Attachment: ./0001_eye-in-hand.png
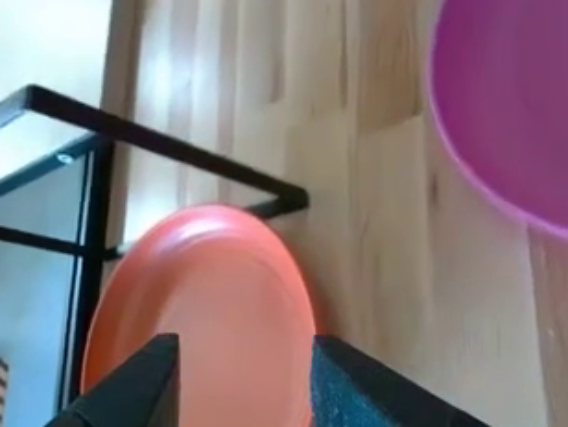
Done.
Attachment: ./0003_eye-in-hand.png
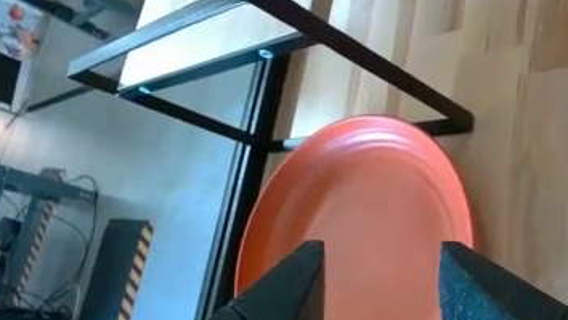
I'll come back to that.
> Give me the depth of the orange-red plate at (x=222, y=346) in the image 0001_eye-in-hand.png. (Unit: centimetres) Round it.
36
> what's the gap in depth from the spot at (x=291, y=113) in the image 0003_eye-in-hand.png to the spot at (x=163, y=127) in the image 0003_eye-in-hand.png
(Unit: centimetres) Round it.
231
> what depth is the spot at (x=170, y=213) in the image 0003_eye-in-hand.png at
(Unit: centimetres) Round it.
239
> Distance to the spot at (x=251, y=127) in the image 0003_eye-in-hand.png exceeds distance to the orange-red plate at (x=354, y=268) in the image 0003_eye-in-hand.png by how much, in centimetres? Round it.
12
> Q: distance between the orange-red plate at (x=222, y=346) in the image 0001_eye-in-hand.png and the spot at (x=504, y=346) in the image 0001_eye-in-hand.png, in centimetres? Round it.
16
